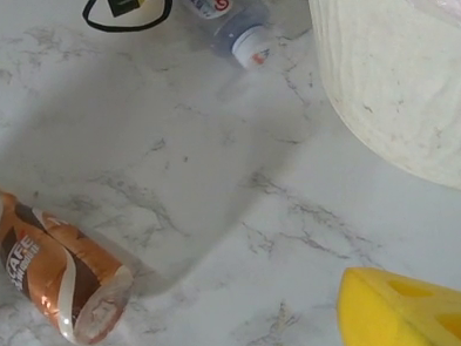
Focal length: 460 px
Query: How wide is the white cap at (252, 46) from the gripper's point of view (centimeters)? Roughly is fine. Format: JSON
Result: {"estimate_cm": 3}
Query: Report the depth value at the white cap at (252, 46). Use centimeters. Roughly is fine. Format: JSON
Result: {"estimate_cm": 36}
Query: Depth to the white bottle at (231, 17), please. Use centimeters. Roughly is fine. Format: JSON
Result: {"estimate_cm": 36}
